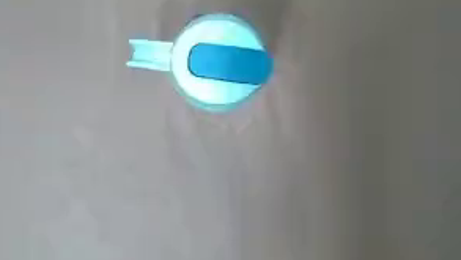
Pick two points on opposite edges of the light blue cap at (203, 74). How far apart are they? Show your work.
True size: about 5.7 cm
Opposite edges: (188, 26), (215, 109)
Size in the image = sqrt((215 - 188)^2 + (109 - 26)^2) = 87 px
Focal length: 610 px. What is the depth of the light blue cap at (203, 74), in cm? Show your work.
Distance = focal length * true size / size in the image = 610 * 5.7 / 87 = 40.0 cm
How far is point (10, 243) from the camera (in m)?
0.62
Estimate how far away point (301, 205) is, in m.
0.60
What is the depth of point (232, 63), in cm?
38.9
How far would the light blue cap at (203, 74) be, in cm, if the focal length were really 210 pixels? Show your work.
Distance = focal length * true size / size in the image = 210 * 5.7 / 87 = 13.8 cm
